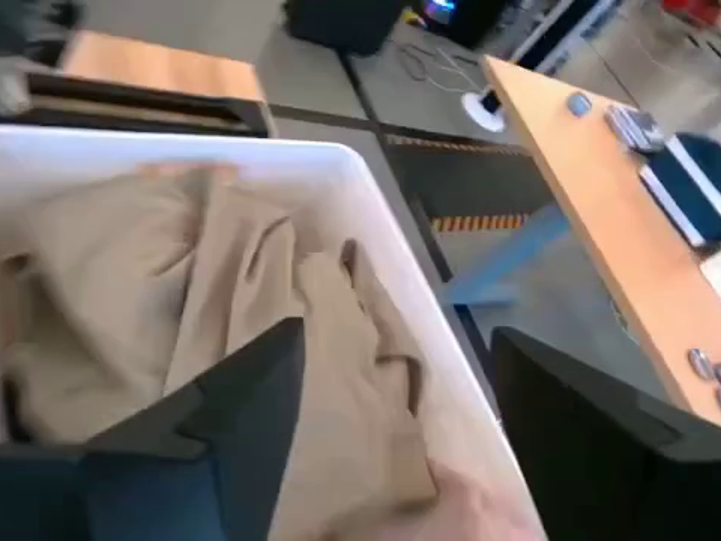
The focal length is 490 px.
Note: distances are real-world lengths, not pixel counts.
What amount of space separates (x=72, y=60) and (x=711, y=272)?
4.090 feet

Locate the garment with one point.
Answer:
(397, 334)

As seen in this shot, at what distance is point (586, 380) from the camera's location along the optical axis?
0.076 m

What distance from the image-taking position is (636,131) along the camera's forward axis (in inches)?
50.25

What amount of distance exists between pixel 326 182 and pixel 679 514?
15.93 inches

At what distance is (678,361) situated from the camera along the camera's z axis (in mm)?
853

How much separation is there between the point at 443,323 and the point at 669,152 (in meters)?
1.063

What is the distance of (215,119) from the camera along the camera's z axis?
0.646 meters

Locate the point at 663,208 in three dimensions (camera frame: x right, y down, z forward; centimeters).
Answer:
(72.1, -14.8, 116.5)

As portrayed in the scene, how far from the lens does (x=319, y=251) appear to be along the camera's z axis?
1.497 feet

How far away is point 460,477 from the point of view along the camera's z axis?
14.39 inches

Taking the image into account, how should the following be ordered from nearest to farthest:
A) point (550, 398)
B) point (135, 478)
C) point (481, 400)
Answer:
point (135, 478)
point (550, 398)
point (481, 400)

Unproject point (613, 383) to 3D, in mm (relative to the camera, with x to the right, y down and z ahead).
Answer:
(39, 18, 76)

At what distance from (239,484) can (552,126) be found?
120.3cm

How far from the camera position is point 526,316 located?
1.925 m

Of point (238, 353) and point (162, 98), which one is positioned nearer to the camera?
point (238, 353)

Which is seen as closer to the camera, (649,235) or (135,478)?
(135,478)

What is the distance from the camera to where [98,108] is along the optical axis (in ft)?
1.856
